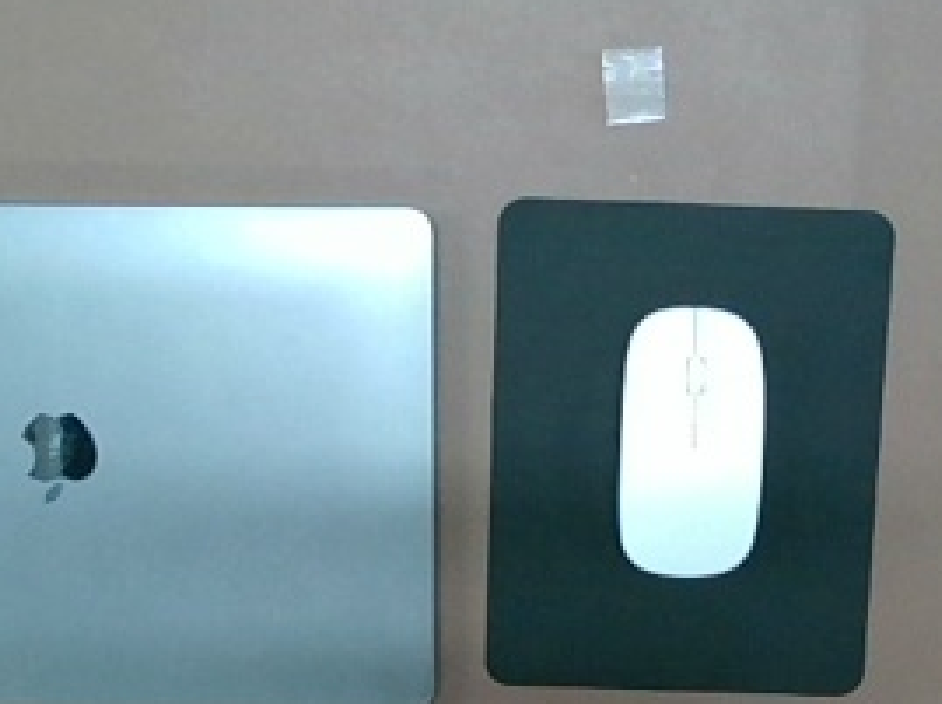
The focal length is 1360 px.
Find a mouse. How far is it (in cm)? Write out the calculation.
Pixel: (691, 436)
Edge pixels: (684, 577), (699, 304)
Size in pixels = √((699 - 684)² + (577 - 304)²) = 273 px
True size ≈ 11.5 cm
Distance from the camera = focal length · true size / size in pixels = 1360 · 11.5 / 273 = 57.3 cm
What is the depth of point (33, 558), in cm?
56.4
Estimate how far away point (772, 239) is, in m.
0.558
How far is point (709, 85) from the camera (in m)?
0.551
